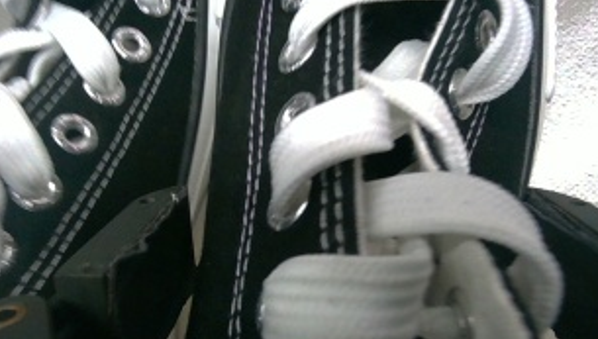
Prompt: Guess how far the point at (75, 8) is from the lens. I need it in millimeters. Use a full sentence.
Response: The scene depth at the point at (75, 8) is 115 millimetres.

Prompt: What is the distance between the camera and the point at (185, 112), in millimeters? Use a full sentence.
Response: The depth of the point at (185, 112) is 104 millimetres.

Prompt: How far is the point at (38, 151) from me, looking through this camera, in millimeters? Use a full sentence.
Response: Looking through the camera, the point at (38, 151) is about 90 millimetres away.

